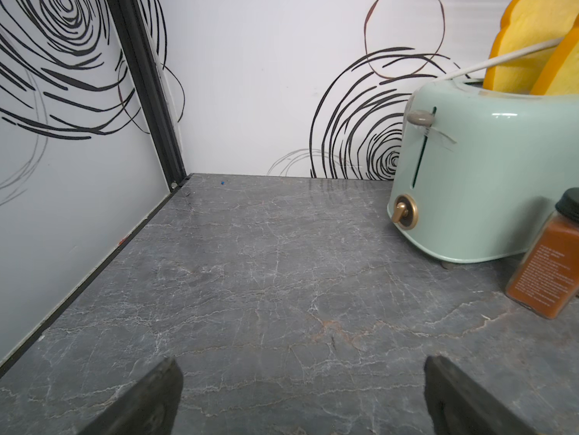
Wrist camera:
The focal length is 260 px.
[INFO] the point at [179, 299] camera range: 0.27 m
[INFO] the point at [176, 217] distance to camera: 0.38 m
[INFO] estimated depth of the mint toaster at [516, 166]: 0.21 m
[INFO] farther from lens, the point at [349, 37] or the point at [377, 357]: the point at [349, 37]
